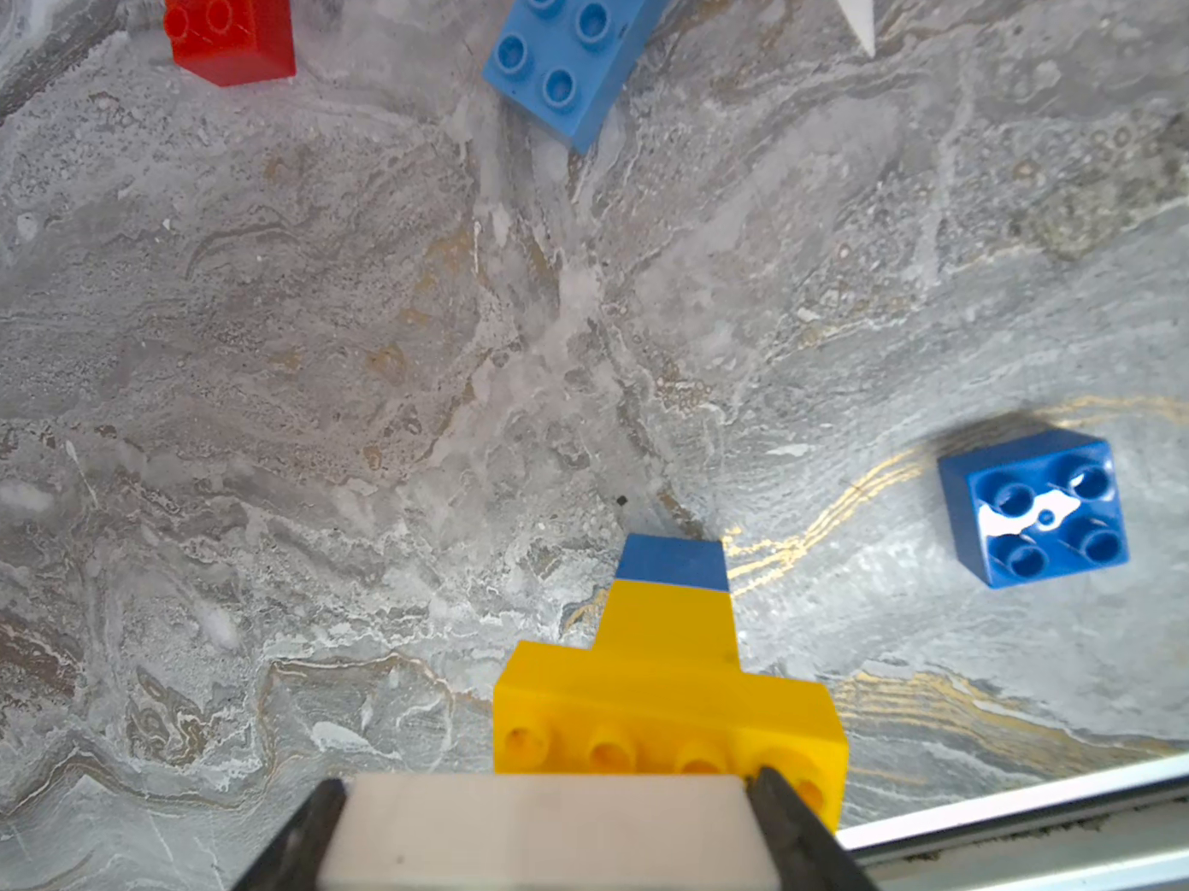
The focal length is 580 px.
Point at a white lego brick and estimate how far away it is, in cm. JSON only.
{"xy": [479, 874], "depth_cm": 6.8}
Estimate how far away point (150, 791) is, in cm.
28.6
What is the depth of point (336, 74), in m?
0.191
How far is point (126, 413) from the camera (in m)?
0.241
